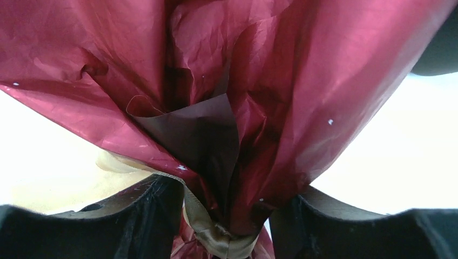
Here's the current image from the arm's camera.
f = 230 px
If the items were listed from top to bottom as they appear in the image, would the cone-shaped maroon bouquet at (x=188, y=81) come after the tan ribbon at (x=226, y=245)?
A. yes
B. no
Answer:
B. no
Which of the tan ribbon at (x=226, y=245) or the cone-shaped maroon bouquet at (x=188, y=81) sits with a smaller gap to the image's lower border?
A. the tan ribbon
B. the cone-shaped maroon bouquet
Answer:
A. the tan ribbon
